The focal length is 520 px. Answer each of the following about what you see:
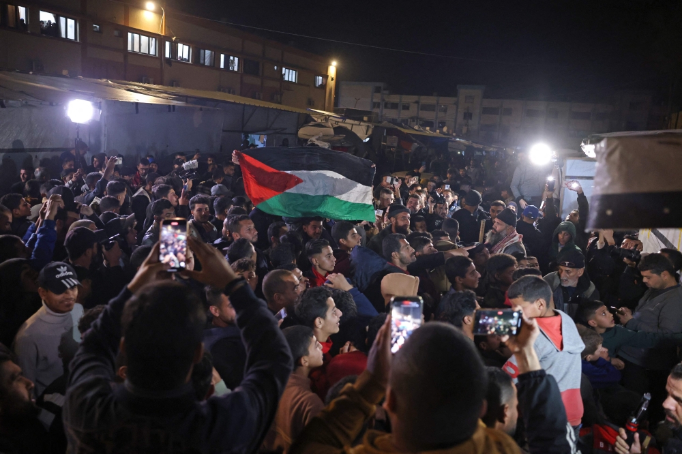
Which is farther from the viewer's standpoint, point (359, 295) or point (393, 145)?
point (393, 145)

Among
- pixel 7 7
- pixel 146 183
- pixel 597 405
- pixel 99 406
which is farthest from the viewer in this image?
pixel 7 7

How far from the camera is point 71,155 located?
14797 millimetres

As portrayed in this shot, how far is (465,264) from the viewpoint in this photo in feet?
20.3

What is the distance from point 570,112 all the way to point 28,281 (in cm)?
8368

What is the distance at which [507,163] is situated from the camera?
30.9 metres

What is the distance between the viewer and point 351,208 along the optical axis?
8633 millimetres

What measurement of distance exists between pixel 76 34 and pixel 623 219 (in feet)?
102

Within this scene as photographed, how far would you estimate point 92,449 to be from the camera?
6.14 ft

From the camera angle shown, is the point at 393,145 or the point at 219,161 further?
the point at 393,145

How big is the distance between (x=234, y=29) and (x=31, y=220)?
110ft

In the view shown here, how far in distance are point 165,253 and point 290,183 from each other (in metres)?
6.02

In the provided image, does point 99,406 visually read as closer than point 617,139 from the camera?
Yes

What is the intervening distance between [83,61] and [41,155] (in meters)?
15.4

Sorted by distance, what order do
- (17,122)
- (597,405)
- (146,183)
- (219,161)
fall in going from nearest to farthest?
(597,405), (146,183), (17,122), (219,161)

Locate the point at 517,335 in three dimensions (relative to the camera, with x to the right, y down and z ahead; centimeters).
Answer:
(94, 58, 279)

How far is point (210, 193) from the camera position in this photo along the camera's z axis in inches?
431

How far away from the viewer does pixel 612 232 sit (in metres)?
9.14

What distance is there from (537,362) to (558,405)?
0.78 ft

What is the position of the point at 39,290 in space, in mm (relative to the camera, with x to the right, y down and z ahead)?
(-2285, 483, 3963)

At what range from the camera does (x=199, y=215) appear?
7.64 m

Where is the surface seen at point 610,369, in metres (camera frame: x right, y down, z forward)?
(2.69, 1.42, 5.21)

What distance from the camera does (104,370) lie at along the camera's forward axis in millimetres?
2092
